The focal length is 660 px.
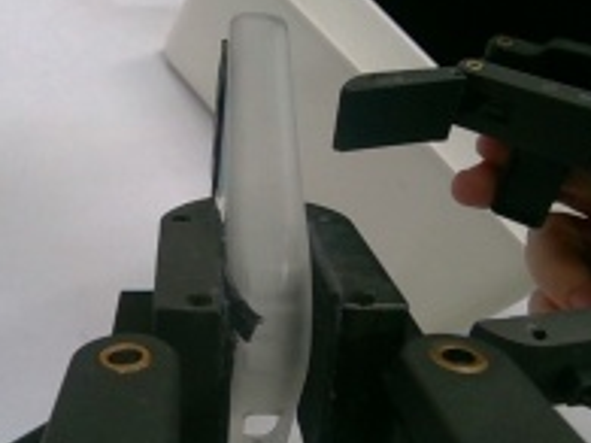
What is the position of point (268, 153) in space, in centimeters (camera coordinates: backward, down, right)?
(-9.3, -0.9, -0.4)

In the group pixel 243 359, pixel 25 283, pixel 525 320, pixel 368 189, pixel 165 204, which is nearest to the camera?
pixel 243 359

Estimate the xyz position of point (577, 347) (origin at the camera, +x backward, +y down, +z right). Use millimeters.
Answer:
(-144, 26, 56)

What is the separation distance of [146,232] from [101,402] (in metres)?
0.275

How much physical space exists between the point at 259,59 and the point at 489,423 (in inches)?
2.72

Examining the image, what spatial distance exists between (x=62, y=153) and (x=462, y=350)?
29.4 cm

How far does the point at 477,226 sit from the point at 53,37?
0.264m

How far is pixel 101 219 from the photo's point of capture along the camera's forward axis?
12.42 inches

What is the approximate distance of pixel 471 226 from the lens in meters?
0.357

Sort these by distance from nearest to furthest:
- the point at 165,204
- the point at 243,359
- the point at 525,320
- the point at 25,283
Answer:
the point at 243,359, the point at 525,320, the point at 25,283, the point at 165,204

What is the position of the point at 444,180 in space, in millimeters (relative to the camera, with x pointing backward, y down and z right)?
(-358, -21, 74)

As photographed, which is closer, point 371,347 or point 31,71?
point 371,347

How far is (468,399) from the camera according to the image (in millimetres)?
64

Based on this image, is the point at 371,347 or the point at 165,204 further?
the point at 165,204

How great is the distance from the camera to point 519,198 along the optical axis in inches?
9.45

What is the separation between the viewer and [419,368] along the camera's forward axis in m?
0.068

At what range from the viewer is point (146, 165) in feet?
1.188

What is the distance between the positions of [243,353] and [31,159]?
0.871 ft

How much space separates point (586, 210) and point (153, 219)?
19.6 centimetres

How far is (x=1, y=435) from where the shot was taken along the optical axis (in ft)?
0.719

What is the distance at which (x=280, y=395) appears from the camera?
0.284 ft

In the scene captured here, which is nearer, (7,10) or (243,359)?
(243,359)

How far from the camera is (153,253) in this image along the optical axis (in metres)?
0.323
